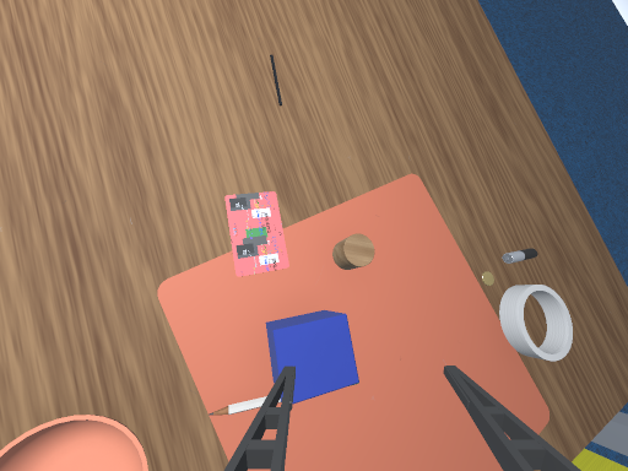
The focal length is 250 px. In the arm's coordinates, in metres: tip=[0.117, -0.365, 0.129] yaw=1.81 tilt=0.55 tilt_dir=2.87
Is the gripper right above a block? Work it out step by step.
Block: at (313, 352)
Spot straight below the gripper: (328, 345)
Gap right in the image ≈ -0.012 m
Gap up in the image ≈ -0.004 m
Image right, in the arm's axes = (cos(yaw), sin(yaw)) = (cos(1.81), sin(1.81)) = (-0.237, 0.972)
Image up, in the arm's axes = (-sin(yaw), cos(yaw)) = (-0.972, -0.237)
Move = gap right × image right + gap up × image up = -0.012 × (-0.237, 0.972) + (-0.004) × (-0.972, -0.237) = (0.007, -0.011) m
Target = tip + move = (0.117, -0.365) + (0.007, -0.011) = (0.124, -0.376) m
Distance to move = √(0.007² + (-0.011)²) = 0.013 m
Lined up (within 0.02 m)? 0.013 < 0.02, so yes
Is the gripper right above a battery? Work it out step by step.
Battery: at (519, 255)
Spot straight below the gripper: (328, 345)
Gap right in the image ≈ 0.294 m
Gap up in the image ≈ 0.089 m
Image right, in the arm's axes = (cos(yaw), sin(yaw)) = (cos(1.81), sin(1.81)) = (-0.237, 0.972)
Image up, in the arm's axes = (-sin(yaw), cos(yaw)) = (-0.972, -0.237)
Move = gap right × image right + gap up × image up = 0.294 × (-0.237, 0.972) + 0.089 × (-0.972, -0.237) = (-0.156, 0.265) m
Target = tip + move = (0.117, -0.365) + (-0.156, 0.265) = (-0.039, -0.100) m
Distance to move = √((-0.156)² + 0.265²) = 0.308 m
Lined up (within 0.02 m)? 0.308 ≥ 0.02, so no
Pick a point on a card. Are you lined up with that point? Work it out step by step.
Card: at (256, 233)
Spot straight below the gripper: (328, 345)
Gap right in the image ≈ -0.056 m
Gap up in the image ≈ 0.101 m
Image right, in the arm's axes = (cos(yaw), sin(yaw)) = (cos(1.81), sin(1.81)) = (-0.237, 0.972)
Image up, in the arm's axes = (-sin(yaw), cos(yaw)) = (-0.972, -0.237)
Move = gap right × image right + gap up × image up = -0.056 × (-0.237, 0.972) + 0.101 × (-0.972, -0.237) = (-0.085, -0.078) m
Target = tip + move = (0.117, -0.365) + (-0.085, -0.078) = (0.032, -0.443) m
Distance to move = √((-0.085)² + (-0.078)²) = 0.115 m
Lined up (within 0.02 m)? 0.115 ≥ 0.02, so no
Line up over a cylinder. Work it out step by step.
Cylinder: at (353, 252)
Spot straight below the gripper: (328, 345)
Gap right in the image ≈ 0.038 m
Gap up in the image ≈ 0.080 m
Image right, in the arm's axes = (cos(yaw), sin(yaw)) = (cos(1.81), sin(1.81)) = (-0.237, 0.972)
Image up, in the arm's axes = (-sin(yaw), cos(yaw)) = (-0.972, -0.237)
Move = gap right × image right + gap up × image up = 0.038 × (-0.237, 0.972) + 0.080 × (-0.972, -0.237) = (-0.087, 0.018) m
Target = tip + move = (0.117, -0.365) + (-0.087, 0.018) = (0.030, -0.347) m
Distance to move = √((-0.087)² + 0.018²) = 0.089 m
Already lined up (within 0.02 m)? 0.089 ≥ 0.02, so no
